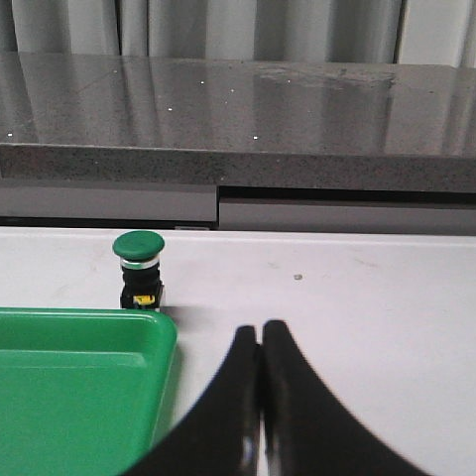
1. Camera view: the green tray at column 54, row 391 left or right of the gripper?
left
2. Ignoring left-right and up-down, how far ahead of the fingers along the gripper's axis is the green tray at column 54, row 391 (millimetres)? No need to be exact.
about 180mm
